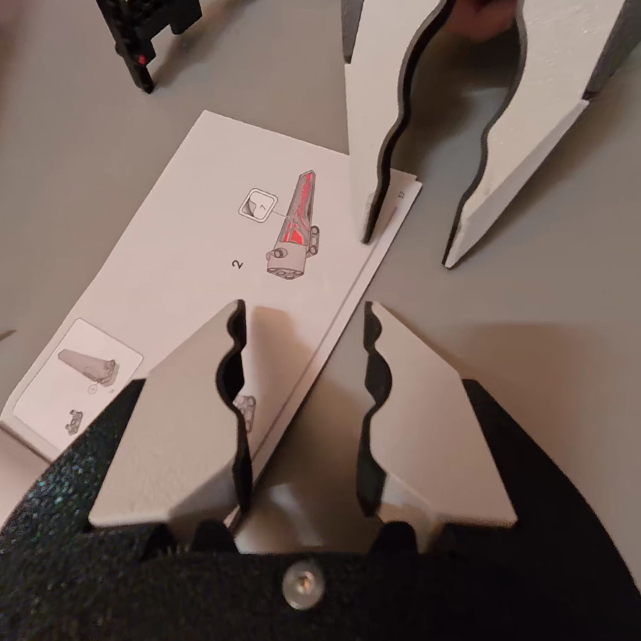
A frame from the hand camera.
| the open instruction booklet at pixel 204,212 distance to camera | 18.5 centimeters |
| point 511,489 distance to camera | 6.7 centimeters |
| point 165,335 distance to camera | 16.6 centimeters |
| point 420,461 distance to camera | 7.1 centimeters |
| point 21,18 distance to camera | 25.5 centimeters |
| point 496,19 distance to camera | 15.6 centimeters |
